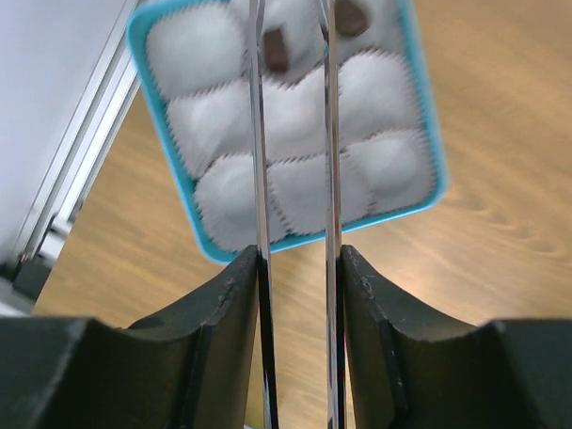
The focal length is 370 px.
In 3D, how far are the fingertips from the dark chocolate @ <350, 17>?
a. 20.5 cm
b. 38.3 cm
a
